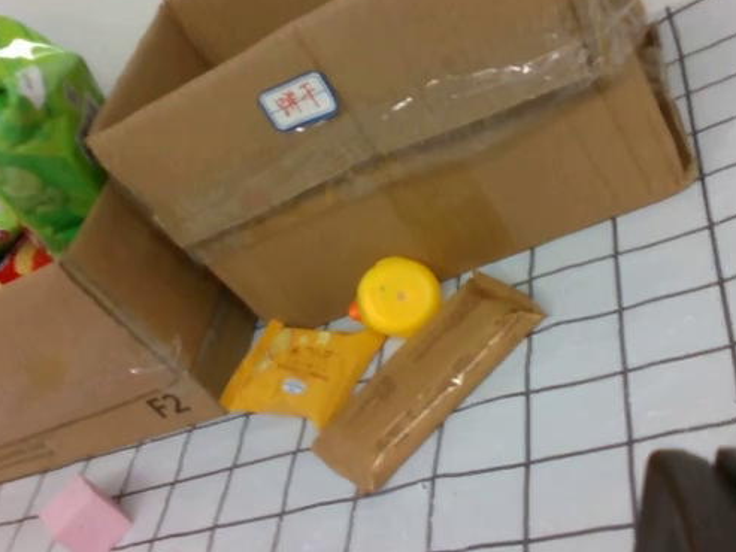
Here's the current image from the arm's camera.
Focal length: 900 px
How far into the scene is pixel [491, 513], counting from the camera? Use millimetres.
416 mm
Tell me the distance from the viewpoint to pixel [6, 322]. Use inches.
20.7 in
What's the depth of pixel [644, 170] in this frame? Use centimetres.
47.2 cm
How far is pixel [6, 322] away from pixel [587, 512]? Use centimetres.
34.1 cm
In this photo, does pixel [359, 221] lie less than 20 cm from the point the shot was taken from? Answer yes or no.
no
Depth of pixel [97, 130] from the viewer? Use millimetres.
506 mm
